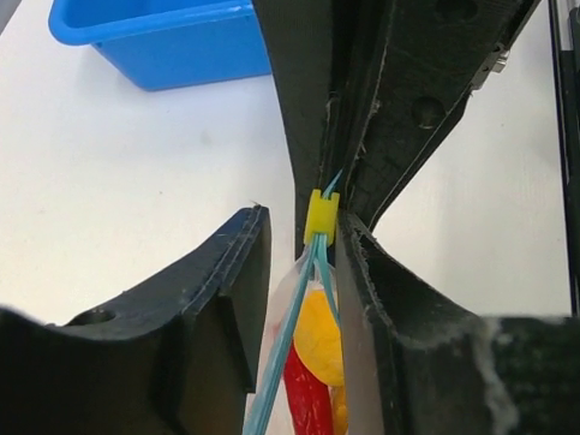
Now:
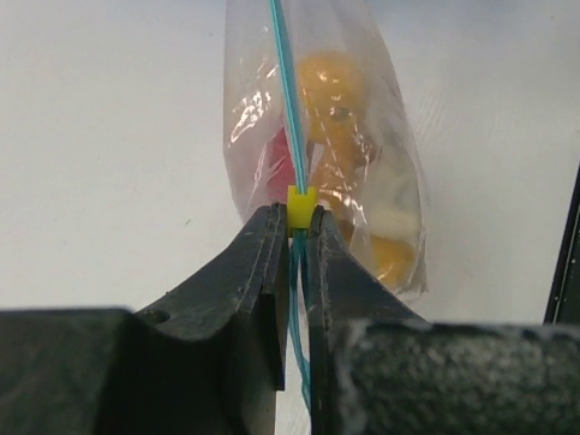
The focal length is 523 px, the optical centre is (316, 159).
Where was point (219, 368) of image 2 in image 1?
on the gripper
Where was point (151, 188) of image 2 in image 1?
hidden
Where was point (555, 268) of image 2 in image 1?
hidden
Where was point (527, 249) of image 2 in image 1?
hidden
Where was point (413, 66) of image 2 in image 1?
hidden
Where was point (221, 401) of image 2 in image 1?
on the gripper
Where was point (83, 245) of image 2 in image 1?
out of view
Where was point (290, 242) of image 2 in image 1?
on the gripper
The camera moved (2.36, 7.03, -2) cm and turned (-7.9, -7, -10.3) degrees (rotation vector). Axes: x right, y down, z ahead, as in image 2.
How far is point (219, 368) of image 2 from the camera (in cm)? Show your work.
In image 1: it moves with the camera, so can't triangulate
Depth by eye ≈ 4.5 cm
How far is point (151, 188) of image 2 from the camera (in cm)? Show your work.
In image 1: hidden, so can't triangulate
Depth by eye ≈ 48.7 cm
